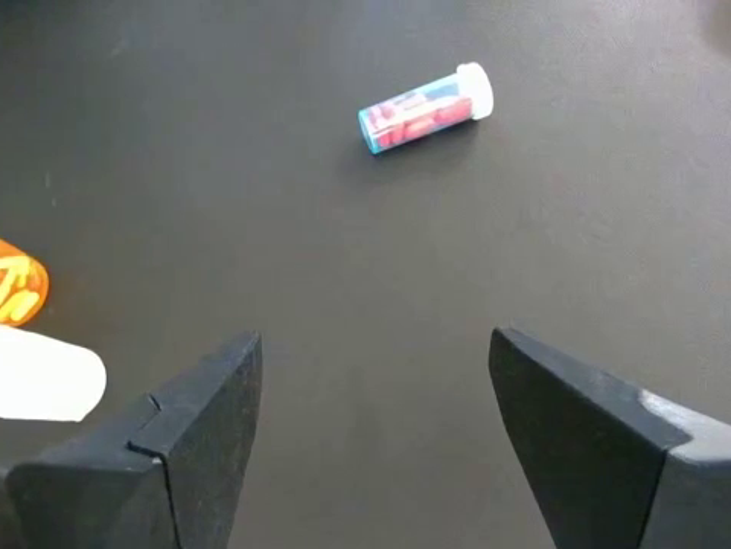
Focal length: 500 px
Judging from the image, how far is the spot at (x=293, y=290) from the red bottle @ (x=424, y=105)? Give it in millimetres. 110 mm
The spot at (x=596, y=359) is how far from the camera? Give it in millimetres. 217 mm
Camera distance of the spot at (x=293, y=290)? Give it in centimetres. 23.5 cm
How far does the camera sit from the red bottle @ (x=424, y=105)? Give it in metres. 0.243 m
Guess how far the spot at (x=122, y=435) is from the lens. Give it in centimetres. 6.2 cm
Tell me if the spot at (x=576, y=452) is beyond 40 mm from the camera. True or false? True
